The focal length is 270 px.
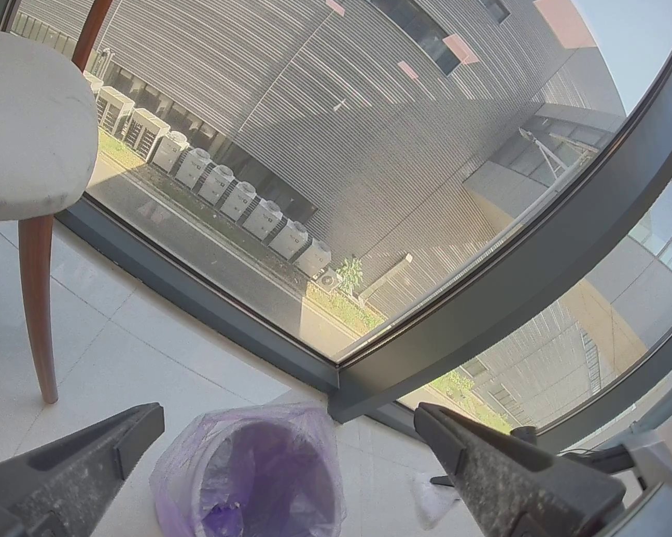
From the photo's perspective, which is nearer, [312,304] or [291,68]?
[291,68]

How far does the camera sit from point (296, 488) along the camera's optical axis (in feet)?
1.06

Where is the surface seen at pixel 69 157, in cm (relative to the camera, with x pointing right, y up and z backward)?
(-17.1, 7.8, -11.6)

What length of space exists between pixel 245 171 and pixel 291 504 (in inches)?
24.44

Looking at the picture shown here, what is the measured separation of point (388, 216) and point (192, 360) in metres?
0.54

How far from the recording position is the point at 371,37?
432 millimetres

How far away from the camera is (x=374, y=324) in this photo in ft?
2.49

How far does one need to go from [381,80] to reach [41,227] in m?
0.57

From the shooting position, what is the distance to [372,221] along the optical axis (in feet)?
2.00

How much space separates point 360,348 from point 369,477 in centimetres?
39.9

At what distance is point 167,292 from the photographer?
1.797ft

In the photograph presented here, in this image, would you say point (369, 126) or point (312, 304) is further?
point (312, 304)

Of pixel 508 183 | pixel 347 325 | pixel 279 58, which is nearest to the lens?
pixel 279 58

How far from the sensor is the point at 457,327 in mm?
614

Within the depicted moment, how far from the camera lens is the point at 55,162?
10.4 centimetres

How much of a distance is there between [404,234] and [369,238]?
81 mm

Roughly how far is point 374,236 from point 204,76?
517mm

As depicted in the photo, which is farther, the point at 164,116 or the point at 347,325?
the point at 347,325

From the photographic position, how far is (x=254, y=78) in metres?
0.46

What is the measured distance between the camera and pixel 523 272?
1.837ft

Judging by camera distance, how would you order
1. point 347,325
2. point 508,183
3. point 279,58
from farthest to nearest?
point 347,325, point 508,183, point 279,58

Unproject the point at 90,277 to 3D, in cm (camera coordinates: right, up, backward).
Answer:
(-52.3, -1.7, -42.9)

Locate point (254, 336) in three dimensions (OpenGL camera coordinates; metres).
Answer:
(-0.202, -0.173, -0.649)
